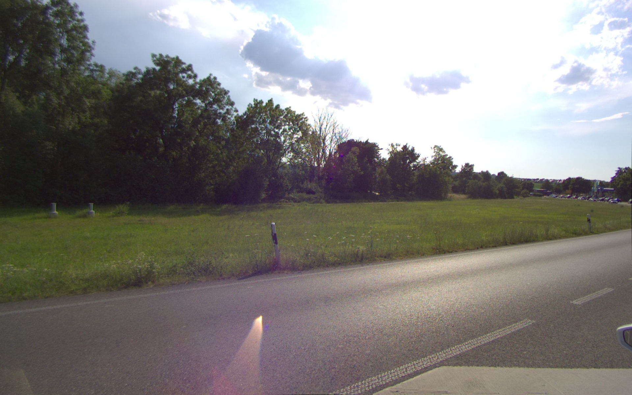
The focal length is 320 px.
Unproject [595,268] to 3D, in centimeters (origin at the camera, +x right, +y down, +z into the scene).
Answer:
(634, 151, 743)

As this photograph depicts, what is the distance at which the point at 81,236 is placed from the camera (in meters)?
12.3

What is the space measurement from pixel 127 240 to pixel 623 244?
18342 mm

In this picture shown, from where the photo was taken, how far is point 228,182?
38307 millimetres

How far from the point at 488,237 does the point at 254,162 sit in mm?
32440

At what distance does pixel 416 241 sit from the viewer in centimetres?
1103

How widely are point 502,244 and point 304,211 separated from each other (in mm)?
18225

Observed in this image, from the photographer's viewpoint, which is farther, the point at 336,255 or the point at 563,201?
the point at 563,201

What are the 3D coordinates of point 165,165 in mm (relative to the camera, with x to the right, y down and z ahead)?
(-15728, -3363, 33244)

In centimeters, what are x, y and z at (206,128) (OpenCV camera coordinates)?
(-1366, -837, 3942)

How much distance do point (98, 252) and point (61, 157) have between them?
79.5 ft

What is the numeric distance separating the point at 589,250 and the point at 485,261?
4.77 meters

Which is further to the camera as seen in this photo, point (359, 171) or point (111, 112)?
point (359, 171)

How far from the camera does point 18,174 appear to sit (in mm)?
25734

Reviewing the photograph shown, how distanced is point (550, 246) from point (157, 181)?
110 feet

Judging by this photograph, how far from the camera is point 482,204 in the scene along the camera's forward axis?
5135 cm

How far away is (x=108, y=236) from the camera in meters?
12.3

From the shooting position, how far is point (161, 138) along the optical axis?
36564 millimetres

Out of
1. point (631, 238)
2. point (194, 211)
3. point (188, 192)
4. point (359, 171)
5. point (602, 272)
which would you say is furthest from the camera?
point (359, 171)

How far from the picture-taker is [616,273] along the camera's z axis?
6.95 metres

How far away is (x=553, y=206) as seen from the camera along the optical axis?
4775cm

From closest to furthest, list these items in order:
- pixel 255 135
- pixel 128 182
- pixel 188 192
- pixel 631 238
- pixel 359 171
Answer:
pixel 631 238
pixel 128 182
pixel 188 192
pixel 255 135
pixel 359 171

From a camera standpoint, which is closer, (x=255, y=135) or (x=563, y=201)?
(x=255, y=135)
